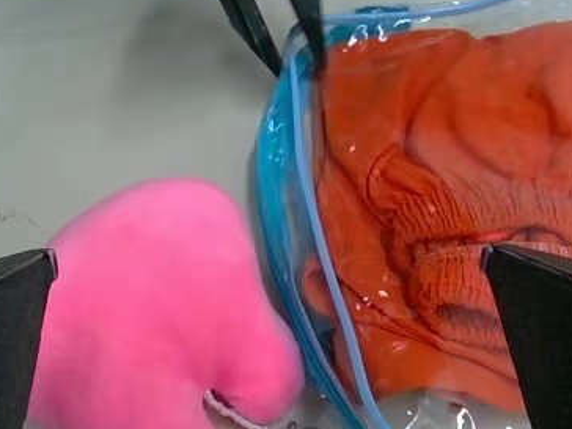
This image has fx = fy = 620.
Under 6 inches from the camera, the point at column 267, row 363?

No.

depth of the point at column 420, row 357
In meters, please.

Around 0.22 meters.

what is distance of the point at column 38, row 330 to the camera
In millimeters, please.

Around 94 millimeters.

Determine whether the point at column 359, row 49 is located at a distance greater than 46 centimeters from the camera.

No.

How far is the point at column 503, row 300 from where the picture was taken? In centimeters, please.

Around 10 centimeters.

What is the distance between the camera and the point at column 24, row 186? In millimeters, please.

Around 284 millimeters.

